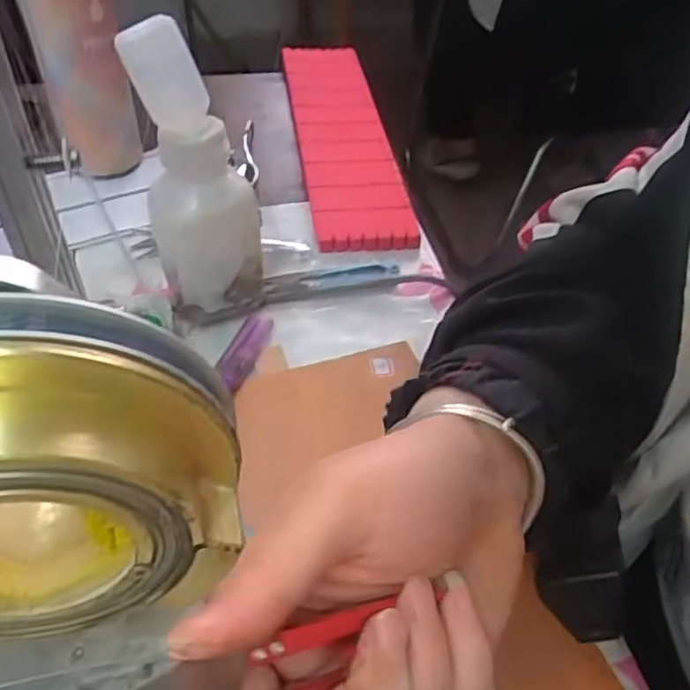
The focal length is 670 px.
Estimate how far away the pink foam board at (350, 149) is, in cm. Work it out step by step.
Endpoints: (329, 47), (370, 250)
Actual size ≈ 19.2 cm
Size in pixels = √((370 - 329)² + (250 - 47)²) = 207 px
Depth = focal length · actual size / size in pixels = 670 · 19.2 / 207 = 62.1 cm
